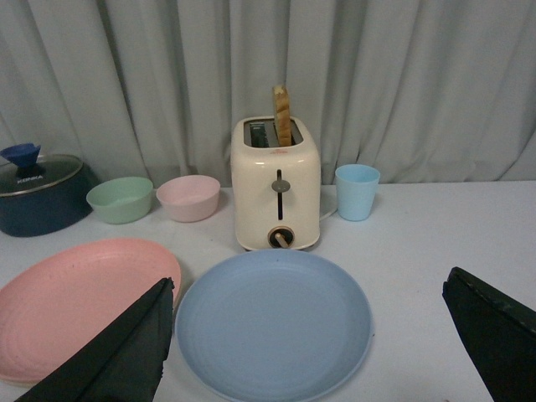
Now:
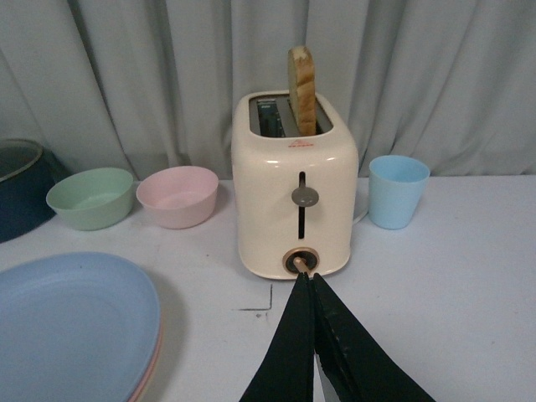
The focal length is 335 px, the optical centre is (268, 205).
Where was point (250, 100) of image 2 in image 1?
[245, 123]
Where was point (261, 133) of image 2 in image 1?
[252, 145]
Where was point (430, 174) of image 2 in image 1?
[390, 181]
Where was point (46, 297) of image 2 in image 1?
[92, 267]
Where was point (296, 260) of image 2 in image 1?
[277, 235]
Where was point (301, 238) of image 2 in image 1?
[280, 219]
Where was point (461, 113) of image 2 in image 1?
[407, 132]
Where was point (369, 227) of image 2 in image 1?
[337, 219]
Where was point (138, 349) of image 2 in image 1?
hidden
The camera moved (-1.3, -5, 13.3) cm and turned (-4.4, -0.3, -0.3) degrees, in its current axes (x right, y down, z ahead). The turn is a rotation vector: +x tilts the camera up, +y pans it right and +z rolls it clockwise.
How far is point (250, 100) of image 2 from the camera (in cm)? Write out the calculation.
Same point in image 1: (245, 123)
Lens distortion: small
Corrected for the turn = (245, 123) rotated by (4.4, 0.3, 0.3) degrees = (247, 95)
Shift in y = 95 − 100 = -5 px, too small to triangulate
Estimated depth ≈ 44.5 cm
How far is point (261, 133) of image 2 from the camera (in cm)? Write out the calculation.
Same point in image 1: (252, 145)
Lens distortion: small
Corrected for the turn = (252, 145) rotated by (4.4, 0.3, 0.3) degrees = (254, 118)
Shift in y = 118 − 133 = -15 px
Pixels from centre = 118 − 205 = -87 px
Depth = (focal length × move down − pixels from centre × move ahead) ÷ shift = (335 × (-5) − (-87) × 13.3) ÷ (-15) = (-1675 − (-1157.1)) ÷ (-15) = -517.9 ÷ (-15) = 34.5 cm
